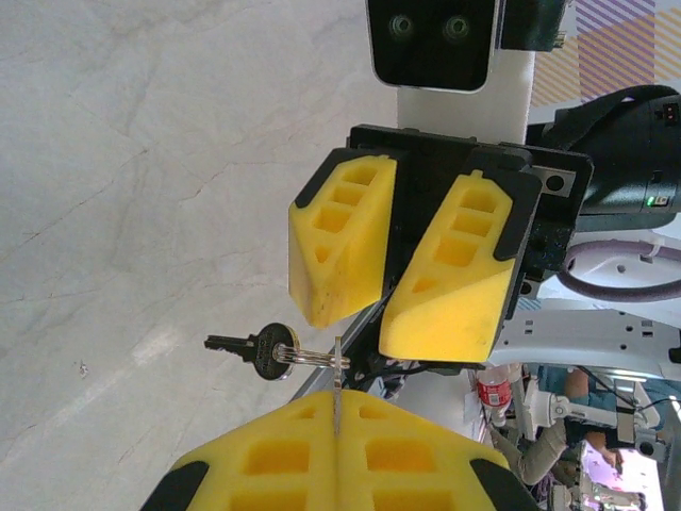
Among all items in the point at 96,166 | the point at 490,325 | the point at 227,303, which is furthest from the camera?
the point at 227,303

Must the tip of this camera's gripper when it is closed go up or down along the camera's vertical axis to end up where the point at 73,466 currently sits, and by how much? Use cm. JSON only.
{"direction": "down", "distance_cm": 10.0}

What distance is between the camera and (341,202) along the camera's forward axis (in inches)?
5.51

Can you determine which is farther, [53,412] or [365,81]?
[365,81]

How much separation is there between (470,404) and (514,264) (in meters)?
0.903

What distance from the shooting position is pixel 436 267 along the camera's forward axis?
11.0cm

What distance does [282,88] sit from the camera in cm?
44.3

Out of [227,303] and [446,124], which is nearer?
[446,124]

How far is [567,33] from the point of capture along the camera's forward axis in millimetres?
597

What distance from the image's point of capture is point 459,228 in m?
0.124

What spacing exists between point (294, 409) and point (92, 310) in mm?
251

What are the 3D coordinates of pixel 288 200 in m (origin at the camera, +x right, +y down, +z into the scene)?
(-0.049, -0.060, 0.448)

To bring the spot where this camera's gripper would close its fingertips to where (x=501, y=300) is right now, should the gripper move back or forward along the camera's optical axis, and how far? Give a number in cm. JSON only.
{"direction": "forward", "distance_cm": 1.8}

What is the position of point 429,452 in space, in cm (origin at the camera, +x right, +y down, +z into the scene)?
(1.5, 3.2, 6.8)

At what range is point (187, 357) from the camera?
0.339 m

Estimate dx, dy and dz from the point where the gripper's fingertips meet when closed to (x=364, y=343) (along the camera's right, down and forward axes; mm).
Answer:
(39, 78, 458)

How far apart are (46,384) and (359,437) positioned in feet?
0.863

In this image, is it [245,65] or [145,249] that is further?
[245,65]

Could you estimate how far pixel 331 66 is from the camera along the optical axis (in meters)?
0.520

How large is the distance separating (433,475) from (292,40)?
48.3 centimetres

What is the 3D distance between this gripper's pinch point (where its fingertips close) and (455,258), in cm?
5.4

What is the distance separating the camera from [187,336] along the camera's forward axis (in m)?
0.340

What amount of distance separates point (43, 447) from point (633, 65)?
2.556ft

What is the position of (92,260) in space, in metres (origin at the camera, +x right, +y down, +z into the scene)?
(-0.163, 0.002, 0.278)

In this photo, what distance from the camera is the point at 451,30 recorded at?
5.27 inches

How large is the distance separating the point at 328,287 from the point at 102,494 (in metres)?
0.275

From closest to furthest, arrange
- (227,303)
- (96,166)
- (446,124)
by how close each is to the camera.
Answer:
(446,124), (96,166), (227,303)
